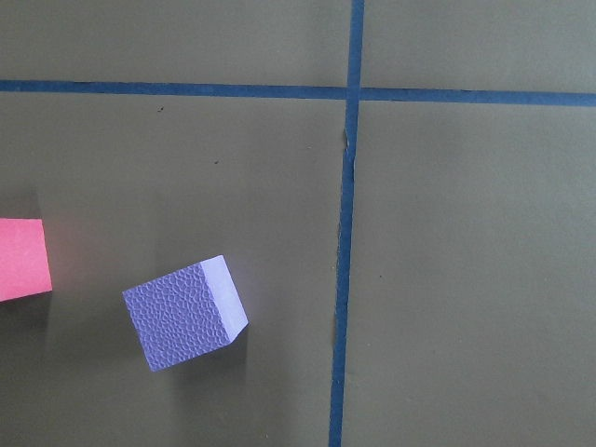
What would you say the width of the small purple foam cube is? Roughly is fine.
Somewhere near 8 cm.
How much distance separates the camera from the small purple foam cube? Roughly is fine.
30 cm from the camera.
